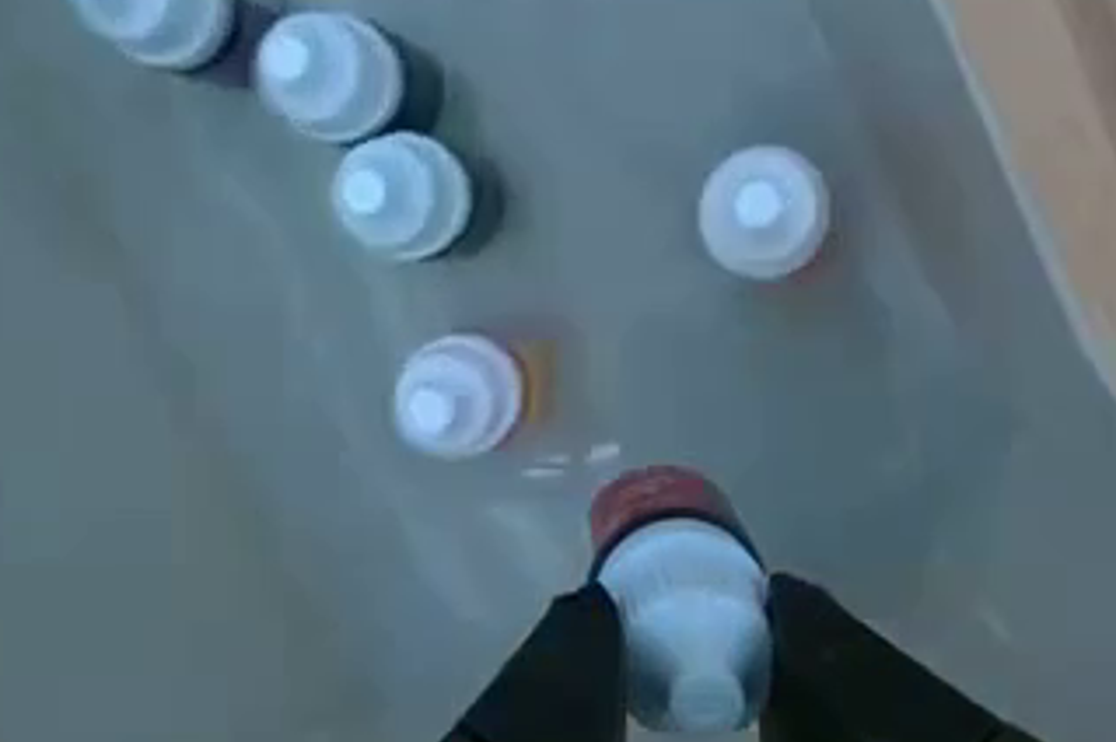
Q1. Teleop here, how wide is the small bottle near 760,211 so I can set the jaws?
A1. 0.7 inches

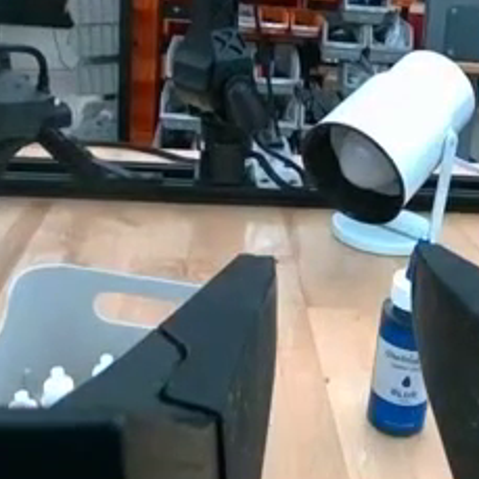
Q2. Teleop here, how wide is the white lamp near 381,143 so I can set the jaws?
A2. 4.7 inches

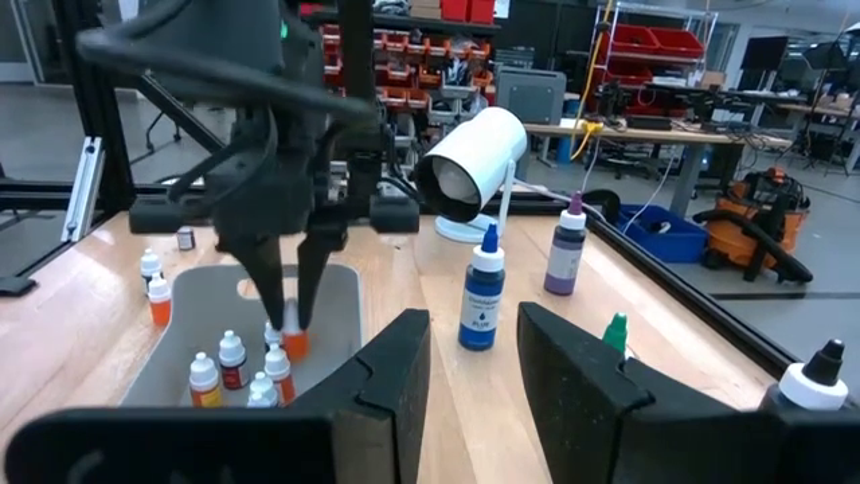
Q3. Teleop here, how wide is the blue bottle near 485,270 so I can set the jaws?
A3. 1.2 inches

